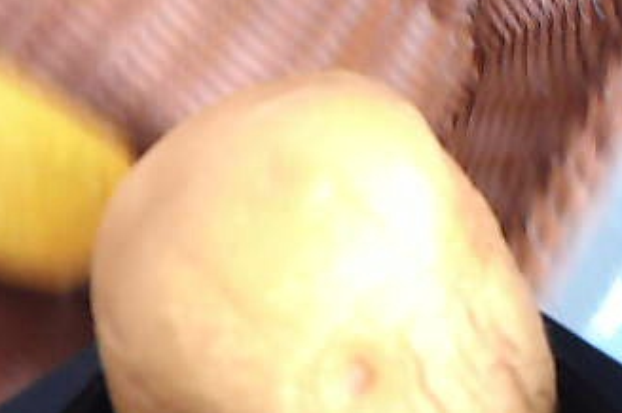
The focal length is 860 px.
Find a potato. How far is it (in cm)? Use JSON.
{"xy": [330, 374], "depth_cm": 8.9}
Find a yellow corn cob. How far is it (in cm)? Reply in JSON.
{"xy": [2, 171], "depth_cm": 22.6}
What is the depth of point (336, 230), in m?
0.090
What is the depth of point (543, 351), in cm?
10.9
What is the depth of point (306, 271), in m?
0.089
